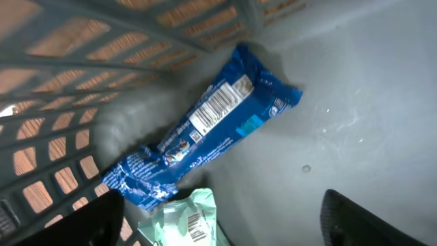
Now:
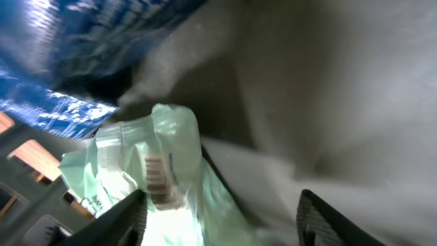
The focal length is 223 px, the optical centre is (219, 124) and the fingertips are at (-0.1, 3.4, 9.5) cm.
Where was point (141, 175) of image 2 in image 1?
[185, 225]
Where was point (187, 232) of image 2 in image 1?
out of view
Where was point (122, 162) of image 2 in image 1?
[177, 217]
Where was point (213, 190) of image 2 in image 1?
[218, 237]
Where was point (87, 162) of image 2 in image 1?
[156, 222]
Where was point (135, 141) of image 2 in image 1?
[183, 208]
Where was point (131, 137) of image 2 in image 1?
[180, 207]
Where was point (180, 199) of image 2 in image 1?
[209, 236]
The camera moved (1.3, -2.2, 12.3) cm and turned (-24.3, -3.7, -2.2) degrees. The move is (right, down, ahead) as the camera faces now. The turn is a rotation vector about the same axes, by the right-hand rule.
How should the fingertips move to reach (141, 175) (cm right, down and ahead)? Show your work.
In image 1: (185, 225)
Lens distortion: small
Corrected for the turn = (185, 225) rotated by (24.3, 3.7, 2.2) degrees = (200, 123)
Parallax in x = 200 - 141 = 59 px
Pixels from centre = 200 - 219 = -19 px
Depth = (focal length × move right - pixels from centre × move ahead) / parallax = (223 × 1.3 - (-19) × 12.3) / 59 = (289.9 - (-233.7)) / 59 = 523.6 / 59 = 8.9 cm
Right of the camera = (x - centre x) × depth / focal length = (141 - 219) × 8.9 / 223 = -3.1 cm
Down from the camera = (y - centre y) × depth / focal length = (175 - 124) × 8.9 / 223 = 2.0 cm
From the fingertips = (right, down, depth) - fingertips = (-3.1, 2.0, 8.9) - (-0.1, 3.4, 9.5) = (-3.0, -1.4, -0.6) cm
Between the fingers? maybe
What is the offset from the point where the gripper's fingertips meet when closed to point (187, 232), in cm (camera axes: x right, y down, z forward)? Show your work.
In image 1: out of view, so can't triangulate
Depth by eye ≈ 9.2 cm
Right of the camera = (x - centre x) × depth / focal length = (187 - 219) × 9.2 / 223 = -1.3 cm
Down from the camera = (y - centre y) × depth / focal length = (232 - 124) × 9.2 / 223 = 4.5 cm
From the fingertips = (right, down, depth) - fingertips = (-1.3, 4.5, 9.2) - (-0.1, 3.4, 9.5) = (-1.2, 1.1, -0.3) cm
Between the fingers? yes
